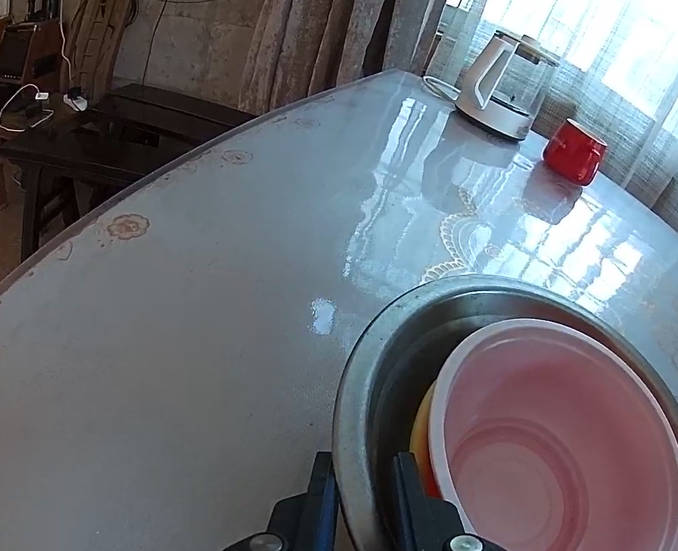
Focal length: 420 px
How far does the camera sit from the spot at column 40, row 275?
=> 18.7 centimeters
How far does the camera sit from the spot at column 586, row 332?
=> 18.1 centimeters
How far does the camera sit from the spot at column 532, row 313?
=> 18.5 centimeters
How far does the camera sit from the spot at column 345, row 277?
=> 24.5 centimeters
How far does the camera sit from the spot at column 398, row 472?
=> 9.9 centimeters
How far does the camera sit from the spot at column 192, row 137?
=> 109.1 centimeters
